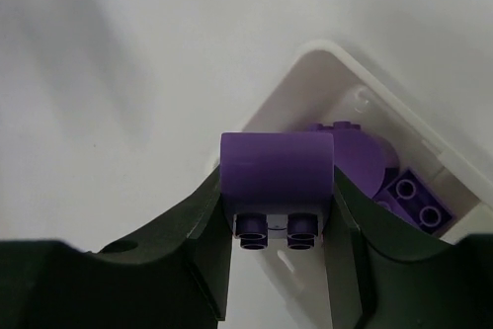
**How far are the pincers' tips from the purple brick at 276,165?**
4.0 centimeters

